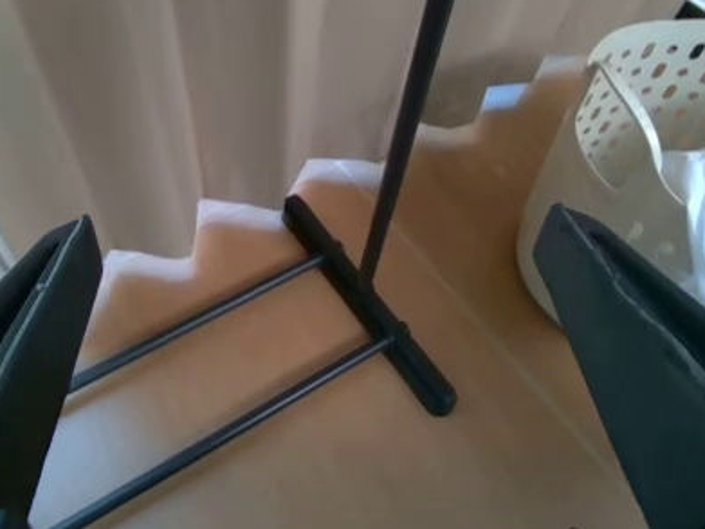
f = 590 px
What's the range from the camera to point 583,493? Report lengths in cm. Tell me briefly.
Approximately 78.4 cm.
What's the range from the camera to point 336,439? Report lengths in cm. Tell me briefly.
About 77.8 cm.
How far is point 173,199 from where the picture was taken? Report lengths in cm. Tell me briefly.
Somewhere near 76.3 cm.
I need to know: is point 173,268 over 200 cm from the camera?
No.
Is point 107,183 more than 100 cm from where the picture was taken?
No.
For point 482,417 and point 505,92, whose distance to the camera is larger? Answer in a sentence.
Point 505,92 is further.
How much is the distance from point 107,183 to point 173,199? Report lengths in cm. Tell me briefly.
8.9 cm
